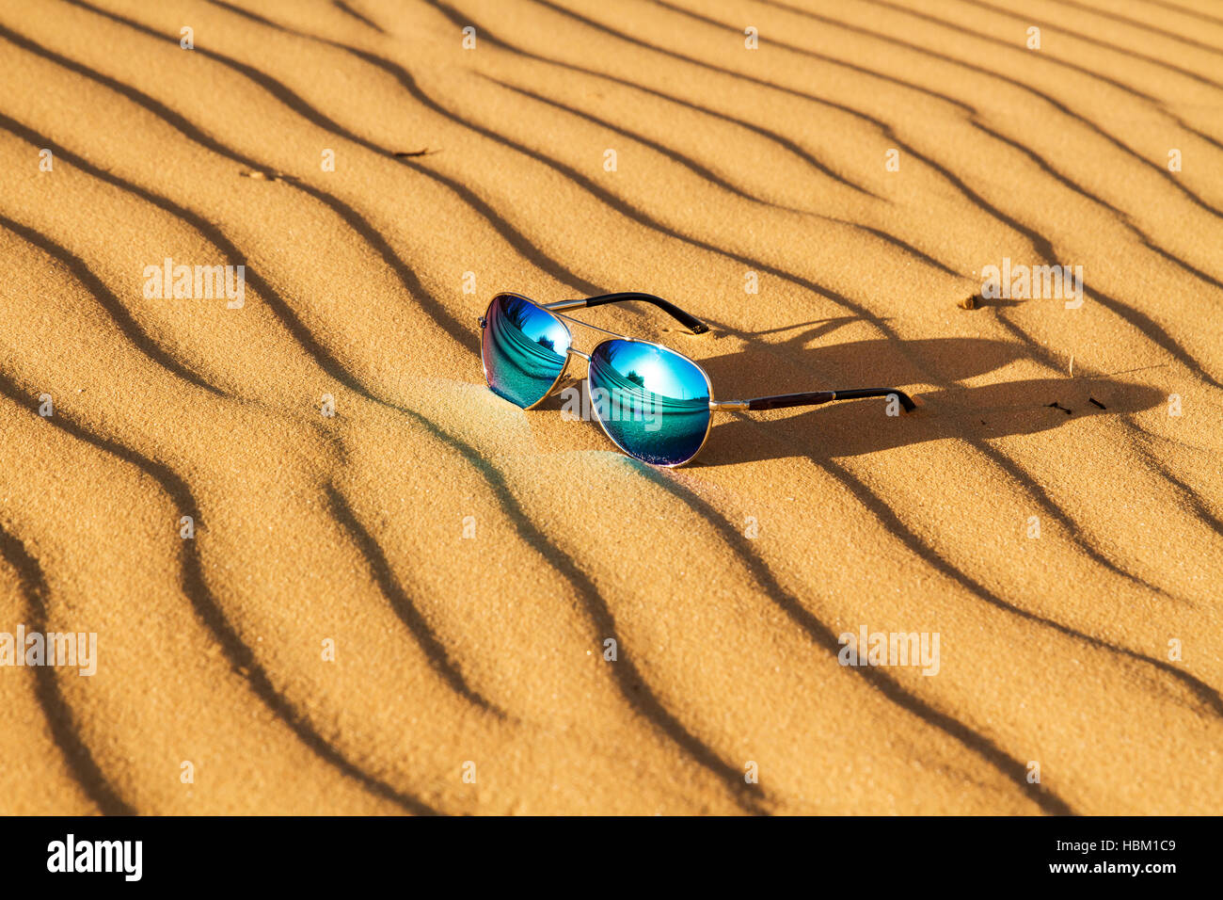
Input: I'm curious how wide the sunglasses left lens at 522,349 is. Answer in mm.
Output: 48 mm
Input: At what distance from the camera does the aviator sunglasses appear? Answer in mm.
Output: 619 mm
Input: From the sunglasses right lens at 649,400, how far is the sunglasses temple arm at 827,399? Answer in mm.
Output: 74 mm
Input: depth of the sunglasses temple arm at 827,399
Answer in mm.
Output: 610 mm
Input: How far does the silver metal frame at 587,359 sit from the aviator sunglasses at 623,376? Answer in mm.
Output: 22 mm
